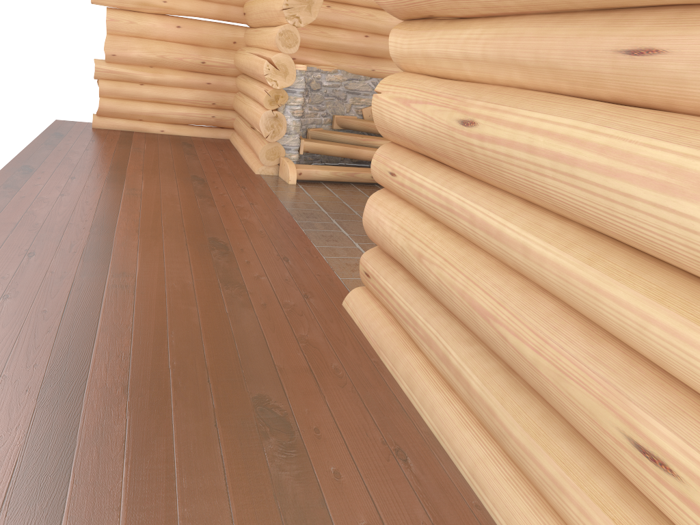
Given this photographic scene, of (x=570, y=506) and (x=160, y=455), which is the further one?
(x=160, y=455)

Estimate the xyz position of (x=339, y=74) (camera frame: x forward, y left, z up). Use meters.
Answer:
(9.48, 0.17, 2.93)

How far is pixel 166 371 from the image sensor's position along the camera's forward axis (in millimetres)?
3187

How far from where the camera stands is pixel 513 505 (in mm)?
2367

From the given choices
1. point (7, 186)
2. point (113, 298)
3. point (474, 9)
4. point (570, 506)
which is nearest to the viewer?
point (570, 506)

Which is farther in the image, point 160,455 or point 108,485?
point 160,455

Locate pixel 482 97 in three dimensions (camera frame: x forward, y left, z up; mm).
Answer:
(2805, -612, 764)

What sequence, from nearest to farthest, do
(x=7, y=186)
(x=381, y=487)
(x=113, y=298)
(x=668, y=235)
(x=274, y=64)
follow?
(x=668, y=235) < (x=381, y=487) < (x=113, y=298) < (x=7, y=186) < (x=274, y=64)

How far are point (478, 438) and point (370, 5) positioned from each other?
26.5 ft

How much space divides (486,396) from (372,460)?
22.7 inches

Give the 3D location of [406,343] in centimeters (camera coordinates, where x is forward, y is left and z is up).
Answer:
(351, -33, -47)

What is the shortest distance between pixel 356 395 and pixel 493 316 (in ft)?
3.23

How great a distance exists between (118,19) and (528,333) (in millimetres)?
9830

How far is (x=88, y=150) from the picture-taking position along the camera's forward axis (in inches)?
336

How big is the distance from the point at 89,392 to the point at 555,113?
7.98 ft

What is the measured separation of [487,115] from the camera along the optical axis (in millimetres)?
2666

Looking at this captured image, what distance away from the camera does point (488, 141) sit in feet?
8.56

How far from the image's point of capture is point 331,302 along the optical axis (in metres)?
4.36

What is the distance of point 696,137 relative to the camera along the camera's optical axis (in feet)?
5.62

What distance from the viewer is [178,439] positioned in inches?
105

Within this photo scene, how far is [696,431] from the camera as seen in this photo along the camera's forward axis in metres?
1.66

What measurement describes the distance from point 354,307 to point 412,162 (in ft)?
3.71

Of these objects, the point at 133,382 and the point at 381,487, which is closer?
the point at 381,487
